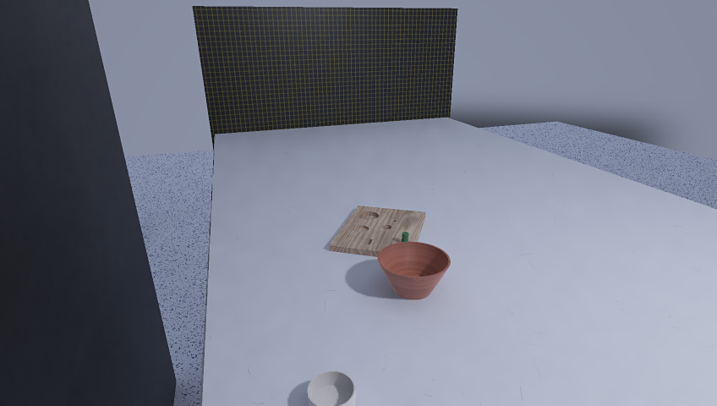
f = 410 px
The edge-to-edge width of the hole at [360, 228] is 2.4 cm.
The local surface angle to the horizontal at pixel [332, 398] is 0°.
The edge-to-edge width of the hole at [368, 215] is 3.3 cm.
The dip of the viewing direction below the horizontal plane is 22°.
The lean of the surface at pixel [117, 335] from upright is 0°.
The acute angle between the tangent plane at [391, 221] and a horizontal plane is 1°.
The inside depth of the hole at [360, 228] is 0.5 cm.
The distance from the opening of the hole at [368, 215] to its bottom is 0.7 cm.
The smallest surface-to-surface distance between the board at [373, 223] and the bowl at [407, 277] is 3.3 cm.
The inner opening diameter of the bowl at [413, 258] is 7.7 cm.
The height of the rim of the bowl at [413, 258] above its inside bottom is 3.4 cm.
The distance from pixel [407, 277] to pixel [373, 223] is 20.4 cm.
